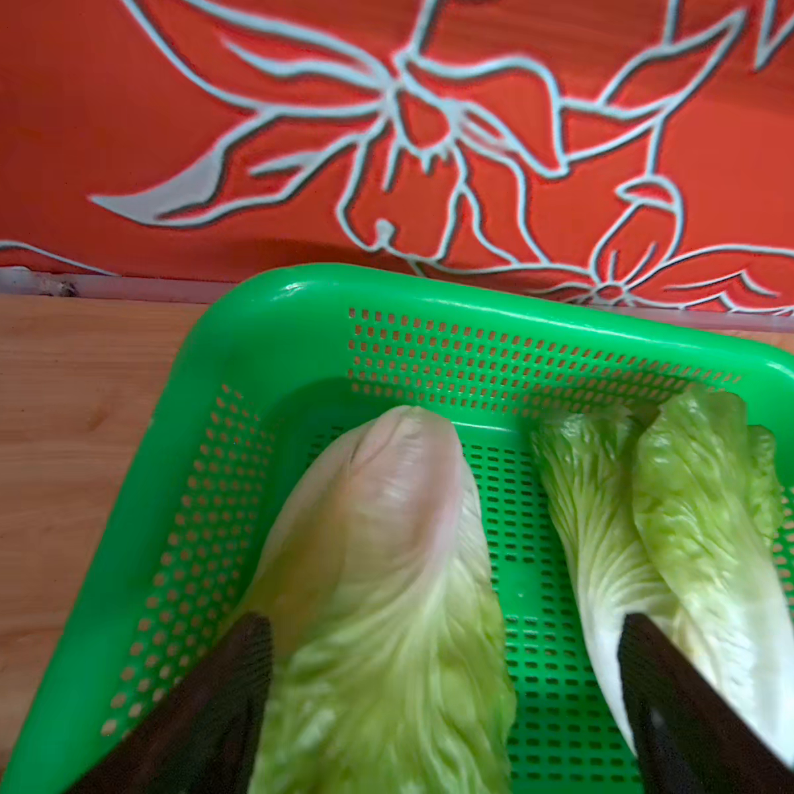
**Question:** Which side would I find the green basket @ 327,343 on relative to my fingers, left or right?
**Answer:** left

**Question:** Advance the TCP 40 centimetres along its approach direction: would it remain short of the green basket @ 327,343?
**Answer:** no

